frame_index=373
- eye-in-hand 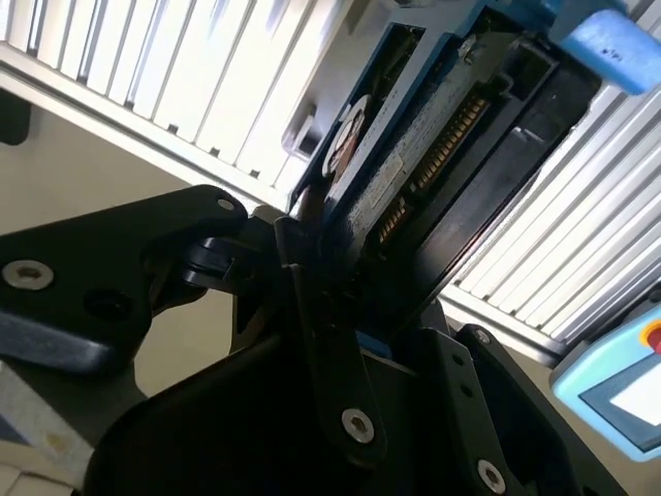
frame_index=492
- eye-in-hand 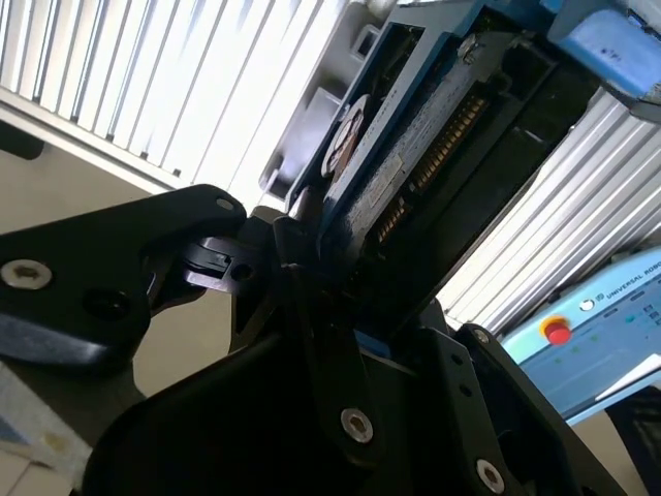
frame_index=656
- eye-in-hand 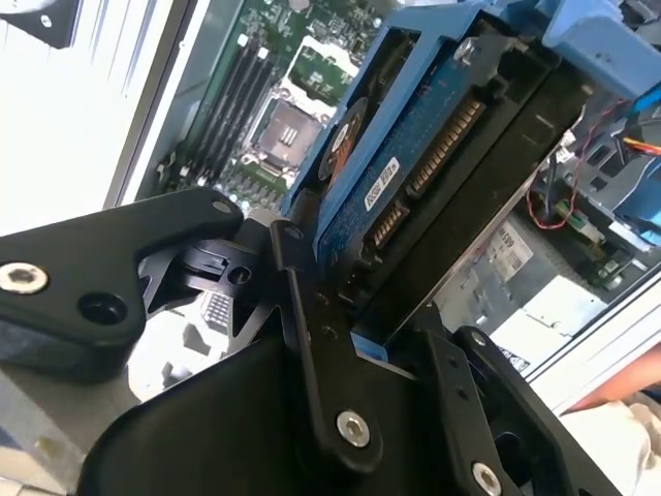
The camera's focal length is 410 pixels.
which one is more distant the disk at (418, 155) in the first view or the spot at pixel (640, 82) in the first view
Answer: the disk at (418, 155) in the first view
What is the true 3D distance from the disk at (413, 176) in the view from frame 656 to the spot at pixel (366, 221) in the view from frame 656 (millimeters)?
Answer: 17 millimetres
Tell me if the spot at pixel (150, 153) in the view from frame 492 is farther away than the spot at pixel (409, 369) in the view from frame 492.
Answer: yes
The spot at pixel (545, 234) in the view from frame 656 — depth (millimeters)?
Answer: 437 millimetres
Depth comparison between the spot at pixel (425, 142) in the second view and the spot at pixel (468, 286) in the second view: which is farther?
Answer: the spot at pixel (468, 286) in the second view
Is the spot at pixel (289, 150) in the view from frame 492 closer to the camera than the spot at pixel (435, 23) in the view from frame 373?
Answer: no
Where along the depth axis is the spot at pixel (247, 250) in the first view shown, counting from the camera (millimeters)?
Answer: 102 millimetres
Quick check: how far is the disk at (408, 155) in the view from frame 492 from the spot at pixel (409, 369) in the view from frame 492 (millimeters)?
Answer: 52 millimetres
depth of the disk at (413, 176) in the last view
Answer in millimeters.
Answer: 93 millimetres
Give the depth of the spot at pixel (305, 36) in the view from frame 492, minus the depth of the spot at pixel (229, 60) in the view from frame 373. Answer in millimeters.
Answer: 73 millimetres
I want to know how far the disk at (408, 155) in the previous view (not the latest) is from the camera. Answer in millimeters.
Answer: 101 millimetres
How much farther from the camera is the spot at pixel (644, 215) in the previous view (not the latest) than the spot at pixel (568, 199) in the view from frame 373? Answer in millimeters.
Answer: 108 millimetres
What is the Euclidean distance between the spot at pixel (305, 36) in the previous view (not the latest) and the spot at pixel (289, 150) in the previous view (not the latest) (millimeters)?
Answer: 115 millimetres
